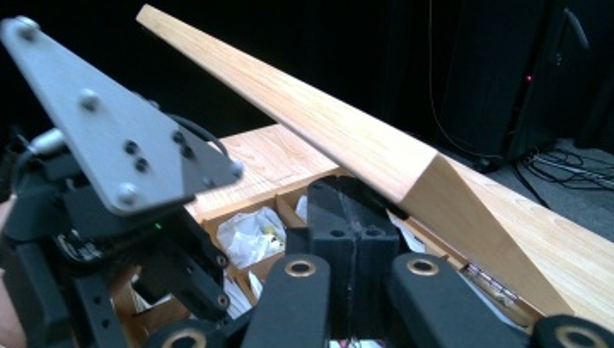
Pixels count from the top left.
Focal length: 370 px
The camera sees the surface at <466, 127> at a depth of 174.2 cm.
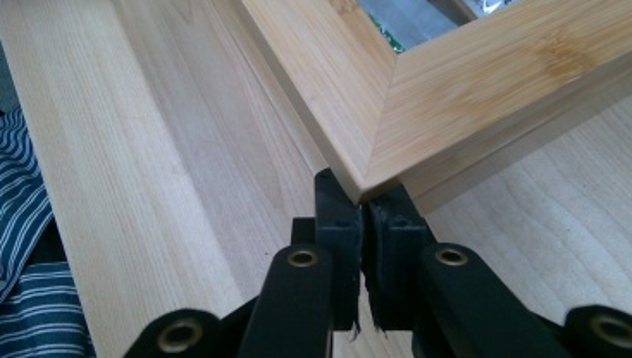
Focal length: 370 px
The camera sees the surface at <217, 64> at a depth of 23.1 cm.
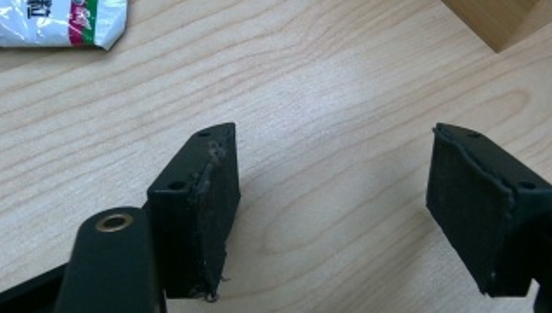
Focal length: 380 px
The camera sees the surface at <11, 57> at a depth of 12.7 cm.
